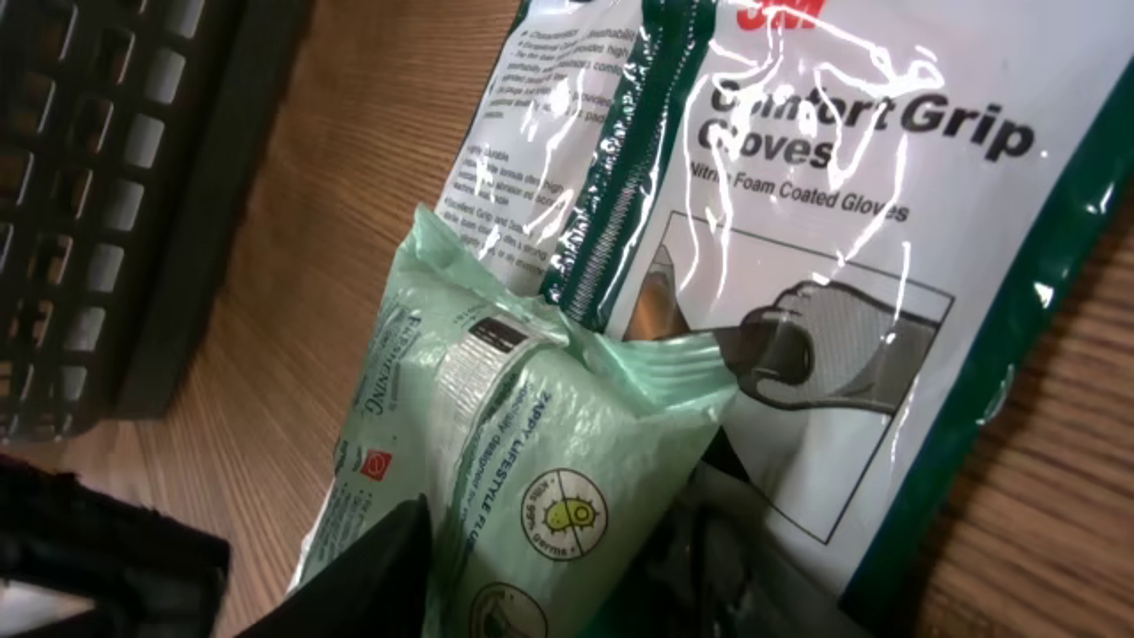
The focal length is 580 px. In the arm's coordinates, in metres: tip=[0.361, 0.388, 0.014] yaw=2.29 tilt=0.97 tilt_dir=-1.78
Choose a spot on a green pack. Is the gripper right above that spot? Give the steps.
Green pack: pixel (525, 419)
Spot straight below the gripper: (560, 528)
Gap right in the picture ~ 0.006 m (measured in the arm's xy plane; from this camera angle, the point appears left of the landing spot)
Gap up in the picture ~ 0.016 m
Picture right, in the arm's axes = (cos(yaw), sin(yaw)) = (cos(2.29), sin(2.29)) = (-0.659, 0.752)
Picture up, in the arm's axes = (-sin(yaw), cos(yaw)) = (-0.752, -0.659)
Move = gap right * picture right + gap up * picture up = 0.006 * (-0.659, 0.752) + 0.016 * (-0.752, -0.659) = (-0.016, -0.006) m
Goal = tip + move = (0.361, 0.388) + (-0.016, -0.006) = (0.345, 0.382) m
Length of the move = sqrt((-0.016)**2 + (-0.006)**2) = 0.017 m
Lined up (within 0.02 m)? 0.017 < 0.02, so yes
